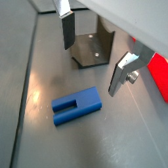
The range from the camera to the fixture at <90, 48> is 31.4 cm.
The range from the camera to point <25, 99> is 23.5 cm.
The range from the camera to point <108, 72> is 27.5 cm.
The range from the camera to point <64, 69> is 28.1 cm.
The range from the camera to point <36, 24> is 40.7 cm.
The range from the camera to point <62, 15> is 14.3 cm.
